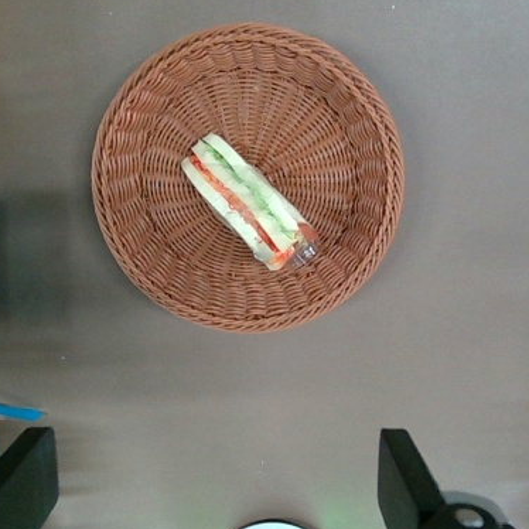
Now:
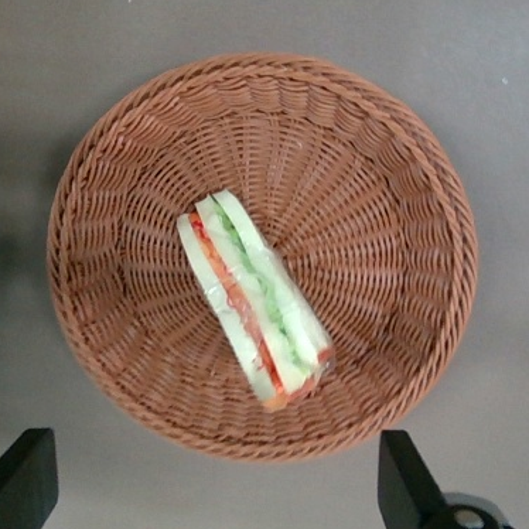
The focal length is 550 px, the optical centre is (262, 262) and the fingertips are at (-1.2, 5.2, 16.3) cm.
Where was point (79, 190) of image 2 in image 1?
[108, 156]
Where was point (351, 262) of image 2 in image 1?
[313, 166]
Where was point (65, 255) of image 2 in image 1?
[108, 206]
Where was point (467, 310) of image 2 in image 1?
[401, 178]
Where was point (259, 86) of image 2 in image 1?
[217, 52]
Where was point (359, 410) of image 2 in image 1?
[345, 273]
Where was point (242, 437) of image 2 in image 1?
[265, 314]
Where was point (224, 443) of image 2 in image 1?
[252, 320]
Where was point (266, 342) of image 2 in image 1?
[260, 224]
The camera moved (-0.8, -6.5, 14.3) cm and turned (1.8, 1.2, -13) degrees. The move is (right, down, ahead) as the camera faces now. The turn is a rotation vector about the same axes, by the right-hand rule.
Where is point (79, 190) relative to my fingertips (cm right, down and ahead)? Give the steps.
Same point in image 1: (108, 156)
Lens distortion: small
Corrected for the turn = (108, 156) rotated by (-1.8, -1.2, 13) degrees = (123, 140)
Shift in y = 140 - 190 = -50 px
Pixels from centre = 140 - 262 = -122 px
Depth = (focal length * move down - pixels from centre * move ahead) / shift = (550 * (-6.5) - (-122) * 14.3) / (-50) = (-3575 - (-1744.6)) / (-50) = -1830.4 / (-50) = 36.6 cm
Right of the camera = (x - centre x) * depth / focal length = (79 - 262) * 36.6 / 550 = -12.2 cm
Down from the camera = (y - centre y) * depth / focal length = (190 - 262) * 36.6 / 550 = -4.8 cm
Offset = (right, down, depth) - fingertips = (-12.2, -4.8, 36.6) - (-1.2, 5.2, 16.3) = (-11.0, -10.0, 20.3) cm
Between the fingers? no
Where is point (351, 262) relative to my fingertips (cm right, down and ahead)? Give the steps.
Same point in image 1: (313, 166)
Lens distortion: small
Corrected for the turn = (313, 166) rotated by (-1.8, -1.2, 13) degrees = (319, 196)
Shift in y = 196 - 262 = -66 px
Pixels from centre = 196 - 262 = -66 px
Depth = (focal length * move down - pixels from centre * move ahead) / shift = (550 * (-6.5) - (-66) * 14.3) / (-66) = (-3575 - (-943.8)) / (-66) = -2631.2 / (-66) = 39.9 cm
Right of the camera = (x - centre x) * depth / focal length = (351 - 262) * 39.9 / 550 = 6.5 cm
Down from the camera = (y - centre y) * depth / focal length = (262 - 262) * 39.9 / 550 = 0.0 cm
Offset = (right, down, depth) - fingertips = (6.5, 0.0, 39.9) - (-1.2, 5.2, 16.3) = (7.7, -5.2, 23.6) cm
Between the fingers? no
